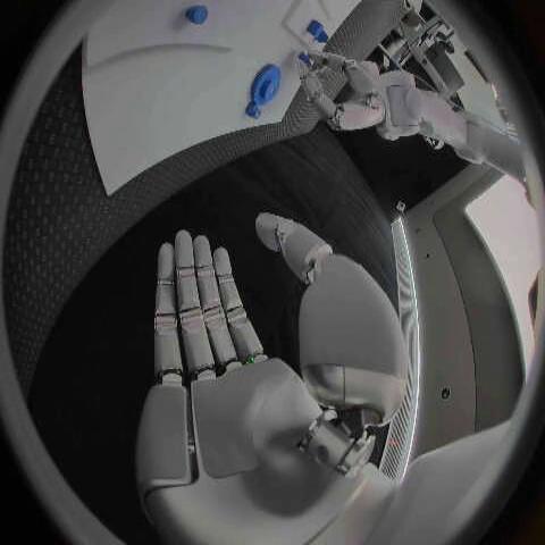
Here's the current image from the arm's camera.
Operator: Quick one: depth of point x=232, y=112? Report lengths in cm. Just the number.
Robot: 18.5
Operator: Which is closer to where the photo was taken from, point x=227, y=158 or point x=161, y=153?
Robot: point x=161, y=153
Operator: In this picture, how far from the camera is point x=135, y=211? Report lengths in cm. Just the number.
Robot: 16.5
Operator: For point x=296, y=103 and point x=203, y=153, which is farther from the camera?
Robot: point x=296, y=103
Operator: Could you estimate how far point x=260, y=117 is from the camera? Report lengths in cm. Just the number.
Robot: 24.9
